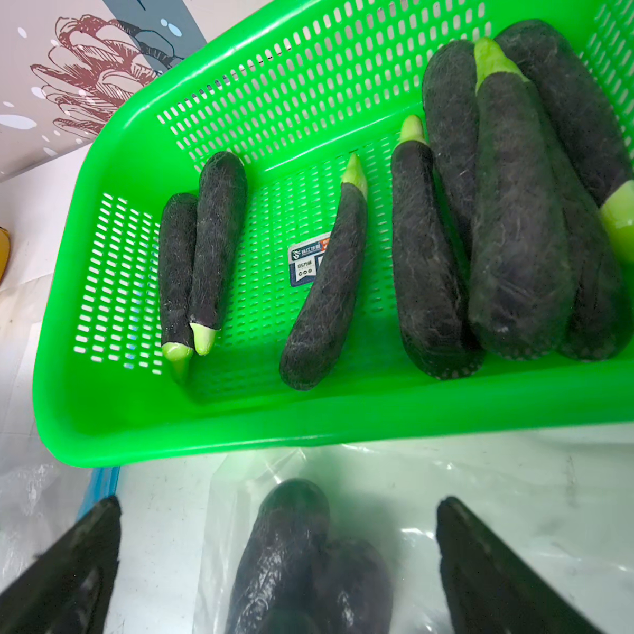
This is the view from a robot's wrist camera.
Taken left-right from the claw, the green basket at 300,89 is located 1.4 cm to the right.
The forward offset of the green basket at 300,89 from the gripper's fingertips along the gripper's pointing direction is 24.8 cm.
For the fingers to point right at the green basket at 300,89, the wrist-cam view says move up.
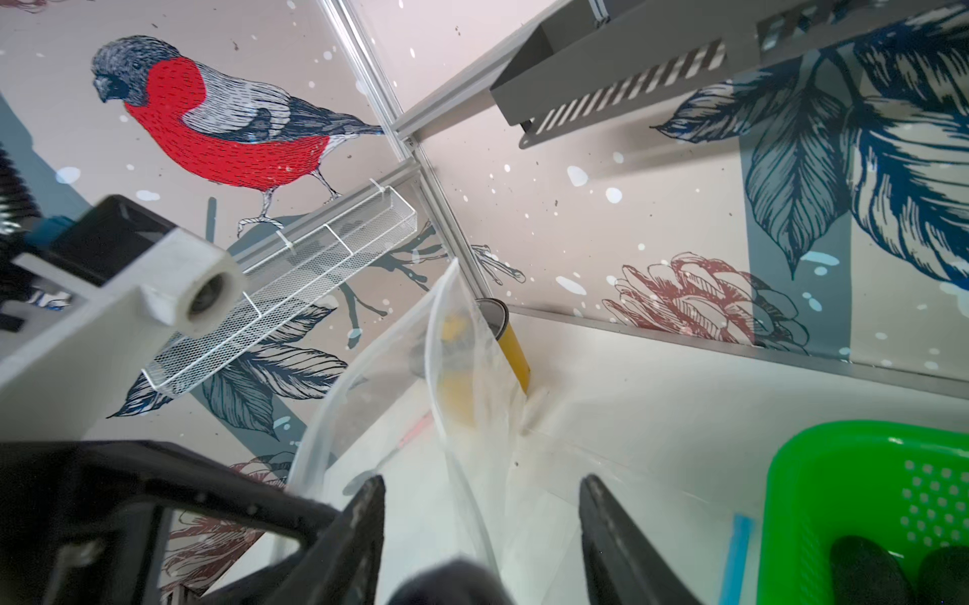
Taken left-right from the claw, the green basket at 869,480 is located 27.9 cm to the right.
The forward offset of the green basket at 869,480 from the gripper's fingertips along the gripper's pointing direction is 10.4 cm.
